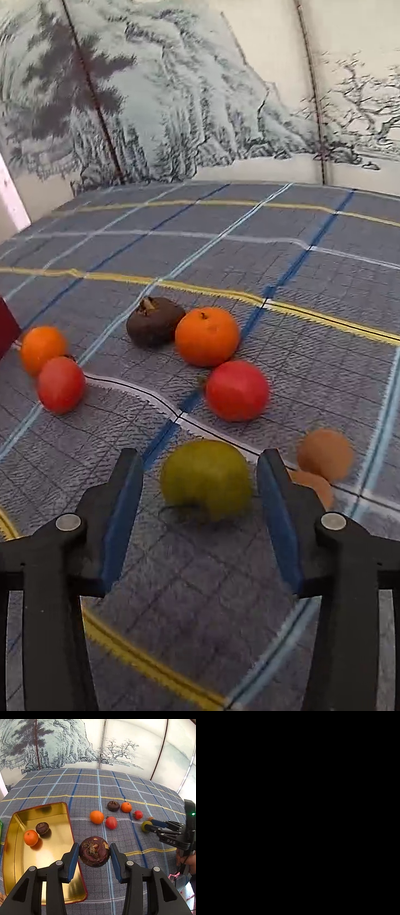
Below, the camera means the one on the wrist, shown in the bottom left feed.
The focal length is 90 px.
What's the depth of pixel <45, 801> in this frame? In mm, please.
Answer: Seen from the camera, pixel <45, 801> lies at a depth of 305 mm.
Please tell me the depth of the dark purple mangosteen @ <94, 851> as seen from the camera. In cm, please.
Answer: The camera sees the dark purple mangosteen @ <94, 851> at a depth of 10.1 cm.
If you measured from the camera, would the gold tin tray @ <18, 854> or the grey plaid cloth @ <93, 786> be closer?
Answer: Of the grey plaid cloth @ <93, 786> and the gold tin tray @ <18, 854>, the one nearer the lens is the gold tin tray.
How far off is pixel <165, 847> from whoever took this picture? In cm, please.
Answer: The camera sees pixel <165, 847> at a depth of 23.8 cm.
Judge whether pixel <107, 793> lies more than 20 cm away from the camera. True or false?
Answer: true
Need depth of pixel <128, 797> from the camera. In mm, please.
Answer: The distance between the lens and pixel <128, 797> is 371 mm.
